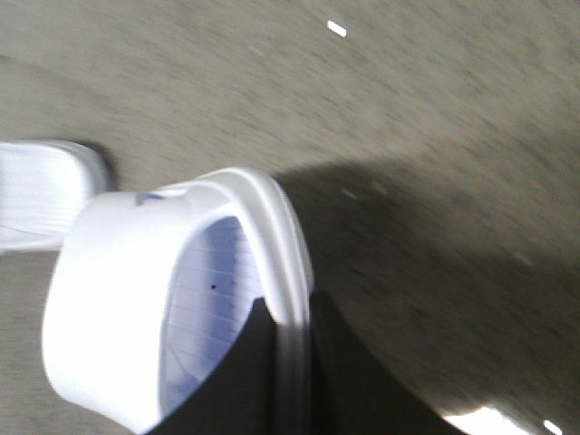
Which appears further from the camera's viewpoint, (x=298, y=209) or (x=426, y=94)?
(x=298, y=209)

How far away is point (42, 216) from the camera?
0.32 meters

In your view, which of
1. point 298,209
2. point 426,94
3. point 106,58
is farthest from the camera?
point 106,58

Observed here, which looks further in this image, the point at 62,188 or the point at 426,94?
the point at 62,188

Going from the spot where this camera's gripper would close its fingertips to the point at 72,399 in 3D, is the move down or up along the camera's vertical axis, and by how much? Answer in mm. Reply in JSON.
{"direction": "down", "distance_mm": 23}

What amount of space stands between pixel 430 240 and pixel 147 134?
0.775 ft

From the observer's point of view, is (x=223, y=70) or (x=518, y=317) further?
(x=223, y=70)

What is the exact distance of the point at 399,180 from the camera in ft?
0.67

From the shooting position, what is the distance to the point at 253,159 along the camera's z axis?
264mm

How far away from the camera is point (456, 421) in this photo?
169 millimetres

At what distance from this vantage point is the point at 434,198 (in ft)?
0.63

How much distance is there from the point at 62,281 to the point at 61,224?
210 mm

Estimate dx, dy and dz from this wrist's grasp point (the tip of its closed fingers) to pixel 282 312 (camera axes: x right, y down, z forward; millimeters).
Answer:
(-3, -8, -17)

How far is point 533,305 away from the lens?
16.1 cm

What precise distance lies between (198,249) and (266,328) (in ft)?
0.20

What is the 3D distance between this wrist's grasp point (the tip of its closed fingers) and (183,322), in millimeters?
47

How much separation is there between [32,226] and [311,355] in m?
0.31

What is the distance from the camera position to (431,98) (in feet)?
0.66

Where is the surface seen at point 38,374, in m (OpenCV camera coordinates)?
(-0.206, 0.134, 0.361)

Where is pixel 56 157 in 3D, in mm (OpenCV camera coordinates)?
(-170, -37, 321)

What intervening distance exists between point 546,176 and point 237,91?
186mm

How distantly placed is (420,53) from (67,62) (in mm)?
378

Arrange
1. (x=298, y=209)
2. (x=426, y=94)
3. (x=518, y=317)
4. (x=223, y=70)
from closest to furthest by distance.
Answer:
(x=518, y=317) < (x=426, y=94) < (x=298, y=209) < (x=223, y=70)

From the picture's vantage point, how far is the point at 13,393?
0.38 m

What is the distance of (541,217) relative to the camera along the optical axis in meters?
0.17

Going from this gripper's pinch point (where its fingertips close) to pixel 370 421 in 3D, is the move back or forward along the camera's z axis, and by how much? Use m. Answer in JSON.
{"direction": "back", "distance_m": 0.055}

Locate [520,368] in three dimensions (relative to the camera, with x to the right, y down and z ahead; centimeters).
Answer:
(8.1, 5.7, 15.9)
